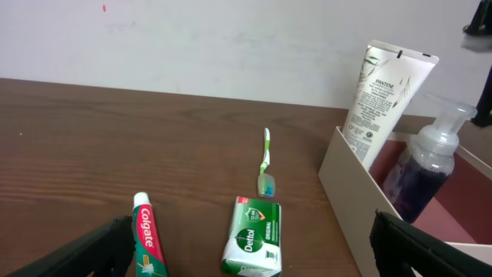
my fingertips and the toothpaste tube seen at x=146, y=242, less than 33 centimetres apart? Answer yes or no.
Yes.
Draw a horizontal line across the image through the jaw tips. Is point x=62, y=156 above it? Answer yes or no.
Yes.
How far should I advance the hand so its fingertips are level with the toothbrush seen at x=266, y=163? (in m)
0.277 metres more.
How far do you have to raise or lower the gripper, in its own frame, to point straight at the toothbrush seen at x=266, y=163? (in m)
The TCP, moving up or down in the gripper frame to center on the toothbrush seen at x=266, y=163, needs to go 0.142 metres down.
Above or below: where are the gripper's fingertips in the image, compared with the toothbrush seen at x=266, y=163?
In the image, the gripper's fingertips are below the toothbrush seen at x=266, y=163.
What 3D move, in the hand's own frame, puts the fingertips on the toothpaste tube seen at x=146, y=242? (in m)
You'd move 0.100 metres left, 0.127 metres down and 0.103 metres forward.
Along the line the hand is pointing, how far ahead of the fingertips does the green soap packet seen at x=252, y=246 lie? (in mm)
103 millimetres ahead.
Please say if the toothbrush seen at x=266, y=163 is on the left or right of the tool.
Easy: right.
